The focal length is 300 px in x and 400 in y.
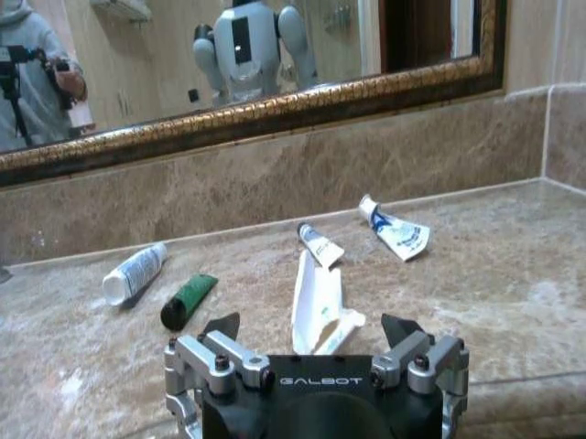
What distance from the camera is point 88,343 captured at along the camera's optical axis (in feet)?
1.174

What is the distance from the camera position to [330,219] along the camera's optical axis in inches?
21.96

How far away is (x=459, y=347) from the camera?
15.6 cm

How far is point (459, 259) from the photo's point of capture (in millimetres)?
374

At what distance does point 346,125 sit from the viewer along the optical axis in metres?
0.546

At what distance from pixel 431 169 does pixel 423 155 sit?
2.7cm

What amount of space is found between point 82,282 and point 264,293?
352 millimetres

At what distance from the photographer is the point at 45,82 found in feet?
4.616

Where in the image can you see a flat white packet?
(317,300)

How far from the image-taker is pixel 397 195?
570 millimetres

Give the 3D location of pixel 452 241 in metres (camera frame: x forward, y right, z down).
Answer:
(0.415, 0.221, 0.016)

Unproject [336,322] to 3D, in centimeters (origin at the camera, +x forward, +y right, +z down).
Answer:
(29.1, 4.1, 7.0)

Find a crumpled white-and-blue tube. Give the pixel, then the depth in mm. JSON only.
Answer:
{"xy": [394, 230], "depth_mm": 444}

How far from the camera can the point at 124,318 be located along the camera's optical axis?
1.286ft

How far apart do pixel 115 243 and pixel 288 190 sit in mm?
374

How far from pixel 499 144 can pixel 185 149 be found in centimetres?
58.5

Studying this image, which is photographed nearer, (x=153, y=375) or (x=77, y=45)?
(x=153, y=375)

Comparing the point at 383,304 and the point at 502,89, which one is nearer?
the point at 383,304
